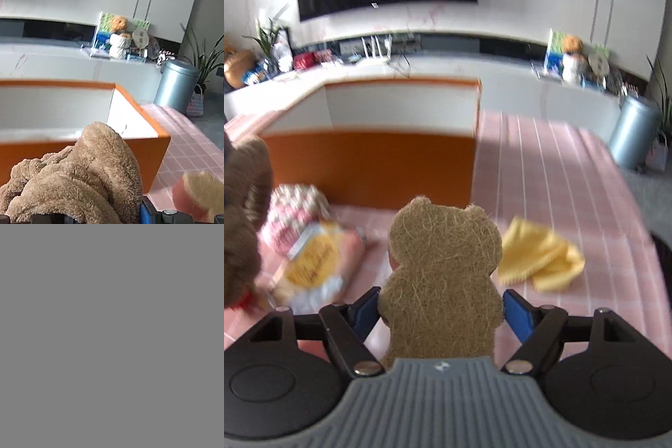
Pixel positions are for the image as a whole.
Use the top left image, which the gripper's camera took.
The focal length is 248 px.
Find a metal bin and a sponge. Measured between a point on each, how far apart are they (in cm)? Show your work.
Metal bin: pixel (176, 85), depth: about 156.9 cm
Sponge: pixel (205, 192), depth: about 26.3 cm
Gap across the image: about 53.0 cm
Depth gap = 156.9 - 26.3 = 130.6 cm
Total distance = sqrt(gap across the image^2 + depth gap^2) = sqrt(53.0^2 + 130.6^2) = 140.9 cm
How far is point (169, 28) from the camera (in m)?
1.793
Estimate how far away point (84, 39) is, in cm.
165.7
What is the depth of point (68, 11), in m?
1.487
